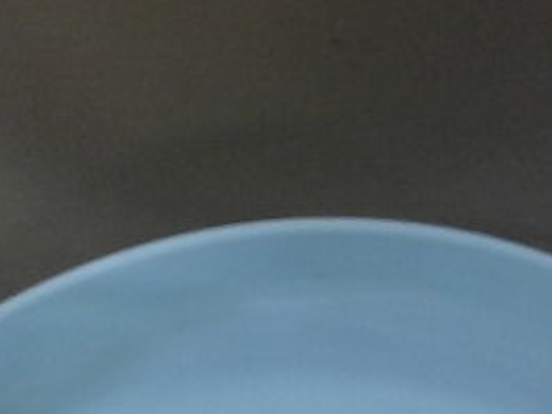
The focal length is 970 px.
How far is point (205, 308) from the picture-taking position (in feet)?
0.464

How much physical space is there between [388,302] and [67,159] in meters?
0.054

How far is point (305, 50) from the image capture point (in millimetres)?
158

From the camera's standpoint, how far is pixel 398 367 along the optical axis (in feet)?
0.481

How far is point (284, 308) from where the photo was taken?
14.4 centimetres

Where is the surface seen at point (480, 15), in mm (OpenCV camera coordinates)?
(32, -30, 161)

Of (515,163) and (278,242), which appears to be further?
(515,163)

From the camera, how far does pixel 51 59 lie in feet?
0.502

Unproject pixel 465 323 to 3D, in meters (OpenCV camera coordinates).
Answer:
(0.028, 0.017, 0.144)

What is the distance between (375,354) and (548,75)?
0.054 m

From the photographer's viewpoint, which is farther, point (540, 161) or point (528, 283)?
point (540, 161)

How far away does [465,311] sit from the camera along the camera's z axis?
0.469 ft

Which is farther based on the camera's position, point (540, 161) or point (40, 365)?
point (540, 161)

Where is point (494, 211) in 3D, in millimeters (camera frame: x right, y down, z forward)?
(35, 1, 158)

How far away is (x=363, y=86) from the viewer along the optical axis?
158 mm

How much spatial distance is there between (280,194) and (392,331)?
0.093 ft

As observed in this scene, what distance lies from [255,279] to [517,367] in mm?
41

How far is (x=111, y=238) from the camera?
15.1 centimetres

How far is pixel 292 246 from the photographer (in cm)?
13.8

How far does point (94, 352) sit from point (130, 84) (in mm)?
43
